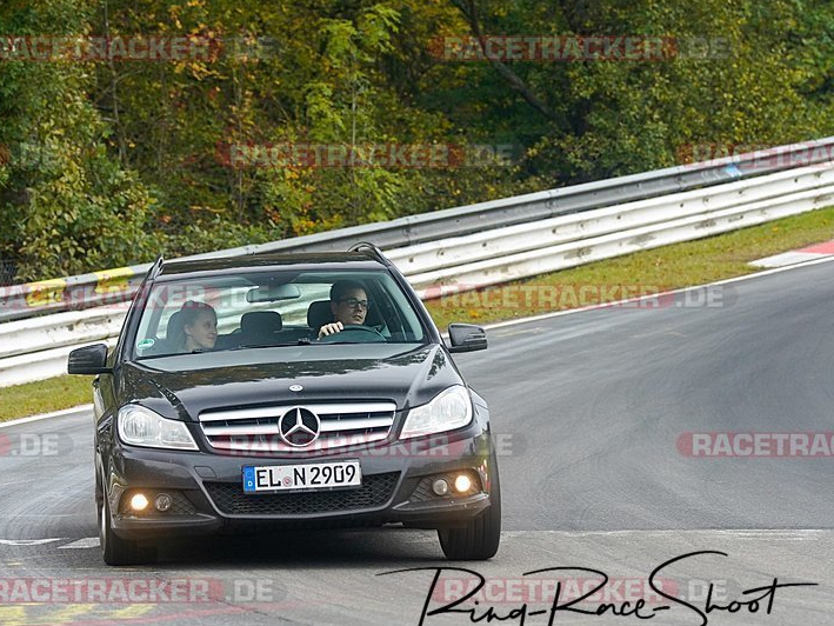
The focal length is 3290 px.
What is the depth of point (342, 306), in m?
18.172
